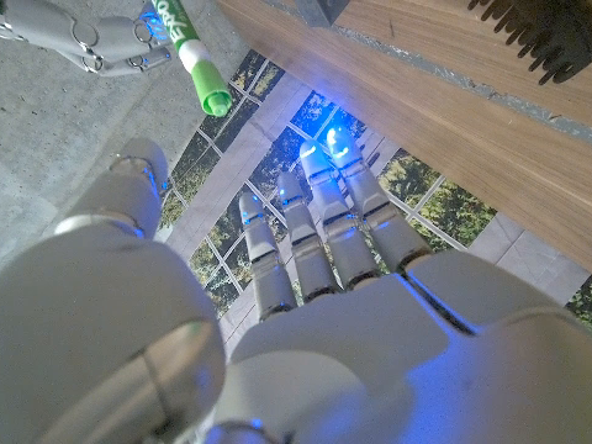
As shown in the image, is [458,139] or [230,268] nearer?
[458,139]

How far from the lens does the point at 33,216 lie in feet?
3.09

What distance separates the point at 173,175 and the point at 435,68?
93.8 centimetres

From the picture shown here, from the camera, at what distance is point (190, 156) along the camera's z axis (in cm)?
101.3

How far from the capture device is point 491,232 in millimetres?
461

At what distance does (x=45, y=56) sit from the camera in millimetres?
765

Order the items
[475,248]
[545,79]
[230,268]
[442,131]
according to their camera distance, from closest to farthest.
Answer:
[545,79], [442,131], [475,248], [230,268]

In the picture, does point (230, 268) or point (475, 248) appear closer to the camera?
point (475, 248)

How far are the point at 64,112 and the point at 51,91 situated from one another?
0.05 meters

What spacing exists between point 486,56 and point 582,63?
96mm

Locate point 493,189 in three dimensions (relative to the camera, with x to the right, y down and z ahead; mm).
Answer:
(316, -48, 419)

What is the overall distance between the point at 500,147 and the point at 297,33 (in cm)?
42.7

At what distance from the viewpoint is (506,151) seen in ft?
1.07

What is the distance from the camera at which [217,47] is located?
3.181 ft

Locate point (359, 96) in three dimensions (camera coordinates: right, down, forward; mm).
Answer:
(131, -232, 557)

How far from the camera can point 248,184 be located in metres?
0.81

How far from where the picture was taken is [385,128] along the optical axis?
0.58 m
